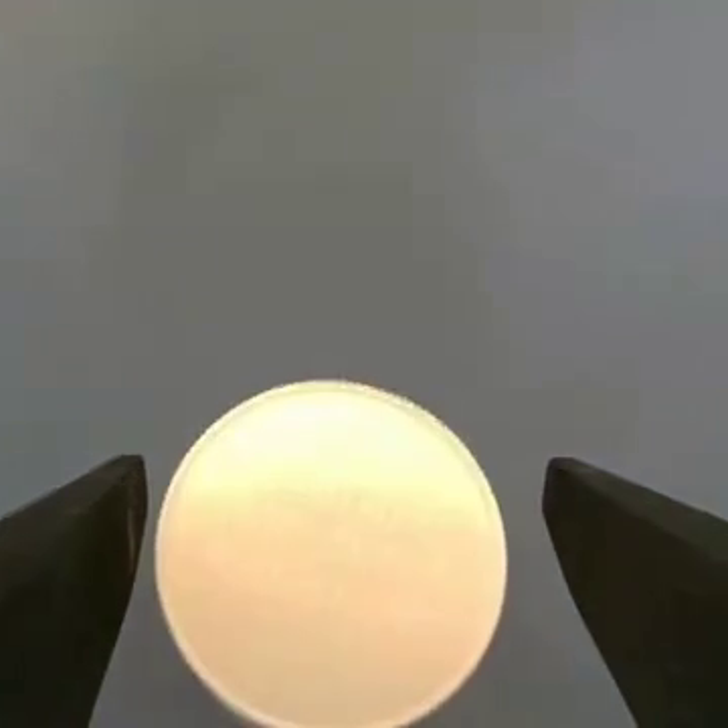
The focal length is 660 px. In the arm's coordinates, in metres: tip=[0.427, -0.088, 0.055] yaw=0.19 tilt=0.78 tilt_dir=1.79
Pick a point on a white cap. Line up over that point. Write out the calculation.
White cap: pixel (330, 551)
Going straight down, the gripper lands at: (349, 484)
Error right in the image ≈ -0.005 m
Error up in the image ≈ -0.013 m
Image right, in the arm's axes = (cos(yaw), sin(yaw)) = (cos(0.19), sin(0.19)) = (0.982, 0.189)
Image up, in the arm's axes = (-sin(yaw), cos(yaw)) = (-0.189, 0.982)
Move = error right * image right + error up * image up = -0.005 * (0.982, 0.189) + (-0.013) * (-0.189, 0.982) = (-0.002, -0.014) m
Goal = tip + move = (0.427, -0.088) + (-0.002, -0.014) = (0.425, -0.102) m
Length of the move = sqrt((-0.002)^2 + (-0.014)^2) = 0.014 m
Lined up to begin with (within 0.02 m)? 0.014 < 0.02, so yes
